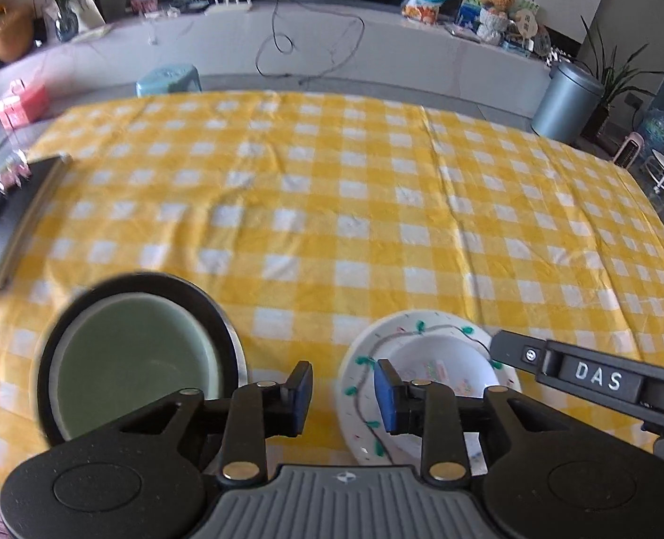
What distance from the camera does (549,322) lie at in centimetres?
30.2

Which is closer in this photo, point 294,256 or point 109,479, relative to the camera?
point 109,479

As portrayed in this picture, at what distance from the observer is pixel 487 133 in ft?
1.629

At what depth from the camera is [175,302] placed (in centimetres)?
17.6

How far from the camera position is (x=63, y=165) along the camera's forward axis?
360mm

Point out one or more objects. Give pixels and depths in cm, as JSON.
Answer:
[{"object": "light-blue stool", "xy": [168, 78], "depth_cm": 104.4}, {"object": "white router", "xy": [229, 7], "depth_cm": 115.3}, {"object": "yellow-and-white checked tablecloth", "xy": [344, 196], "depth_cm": 36.8}, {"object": "teddy bear", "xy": [496, 11], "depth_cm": 114.0}, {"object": "grey cylindrical bin", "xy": [567, 100], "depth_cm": 115.6}]

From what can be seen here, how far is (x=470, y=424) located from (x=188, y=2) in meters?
1.849

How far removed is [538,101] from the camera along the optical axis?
1382 millimetres

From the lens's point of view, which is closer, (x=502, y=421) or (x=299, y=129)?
(x=502, y=421)

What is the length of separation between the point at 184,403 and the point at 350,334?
0.200 meters

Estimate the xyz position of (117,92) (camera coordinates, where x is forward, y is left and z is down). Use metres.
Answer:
(1.266, 1.004, -0.836)

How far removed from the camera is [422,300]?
303mm

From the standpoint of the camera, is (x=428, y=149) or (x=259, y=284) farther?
(x=428, y=149)

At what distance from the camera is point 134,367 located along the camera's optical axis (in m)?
0.182

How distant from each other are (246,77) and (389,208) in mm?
1329

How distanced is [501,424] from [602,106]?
2.099 meters

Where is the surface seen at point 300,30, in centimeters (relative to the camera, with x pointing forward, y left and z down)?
(120.5, 13.9, -98.7)

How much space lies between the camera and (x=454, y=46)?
1.229m
